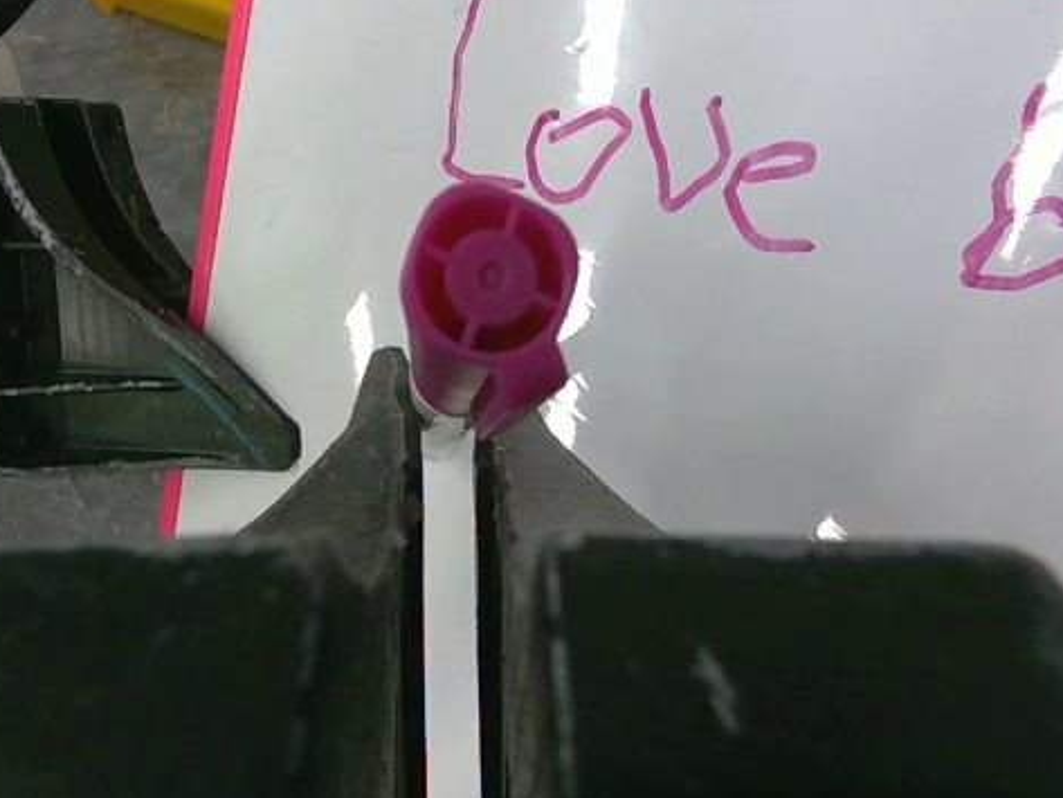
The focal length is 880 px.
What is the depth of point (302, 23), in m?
0.226
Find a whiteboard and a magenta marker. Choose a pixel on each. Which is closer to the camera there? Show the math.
Whiteboard: pixel (866, 185), depth ≈ 17.1 cm
Magenta marker: pixel (493, 259), depth ≈ 6.1 cm
Depths: 6.1 < 17.1
Closer to the camera: magenta marker
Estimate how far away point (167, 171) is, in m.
0.453
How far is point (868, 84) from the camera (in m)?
0.170
